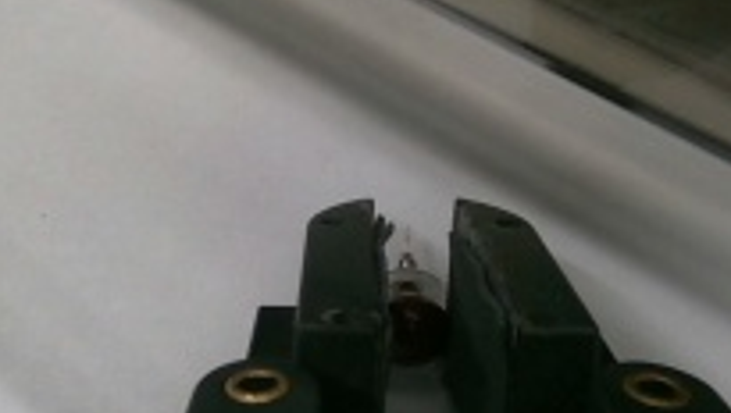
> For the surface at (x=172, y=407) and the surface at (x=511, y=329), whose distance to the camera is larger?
The surface at (x=172, y=407).
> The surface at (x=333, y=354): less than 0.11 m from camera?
Yes.
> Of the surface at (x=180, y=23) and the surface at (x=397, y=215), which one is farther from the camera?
The surface at (x=180, y=23).
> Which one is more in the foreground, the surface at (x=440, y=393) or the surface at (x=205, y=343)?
The surface at (x=440, y=393).
